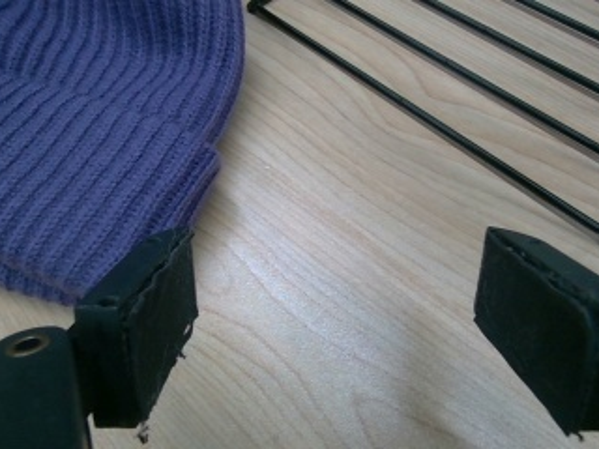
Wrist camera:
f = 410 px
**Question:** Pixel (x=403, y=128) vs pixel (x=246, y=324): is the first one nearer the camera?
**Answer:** no

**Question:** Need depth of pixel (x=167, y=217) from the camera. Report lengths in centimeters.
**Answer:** 13.2

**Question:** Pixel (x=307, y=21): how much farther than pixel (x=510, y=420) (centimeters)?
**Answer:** 8.2

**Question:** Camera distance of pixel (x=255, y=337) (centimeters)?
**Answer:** 13.1

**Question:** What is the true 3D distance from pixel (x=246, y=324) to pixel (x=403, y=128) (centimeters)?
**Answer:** 10.1

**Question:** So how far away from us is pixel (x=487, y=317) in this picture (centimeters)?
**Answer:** 9.1

